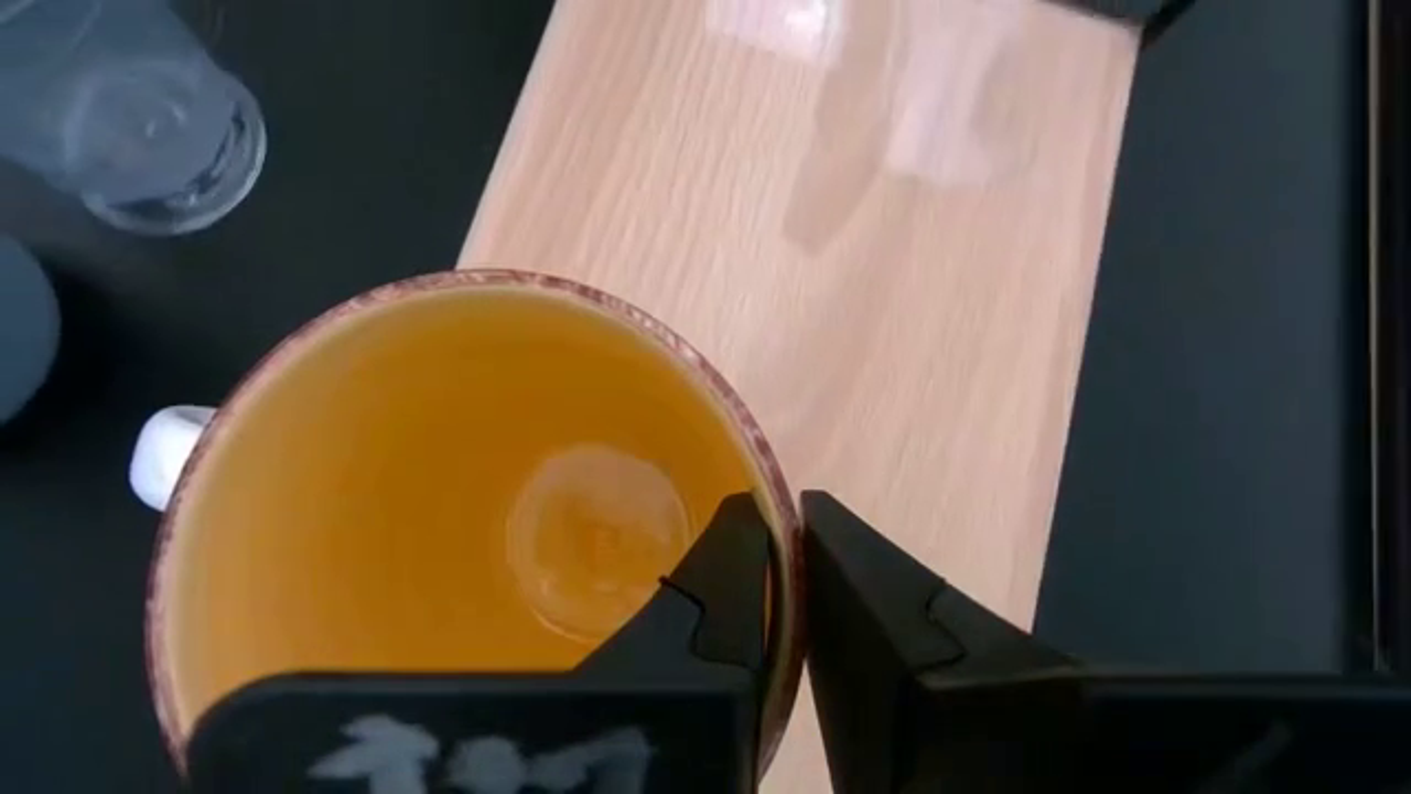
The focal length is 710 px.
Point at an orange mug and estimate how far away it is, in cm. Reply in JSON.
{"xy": [437, 495], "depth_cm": 13.5}
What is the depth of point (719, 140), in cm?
23.2
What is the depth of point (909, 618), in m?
0.065
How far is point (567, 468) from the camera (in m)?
0.149
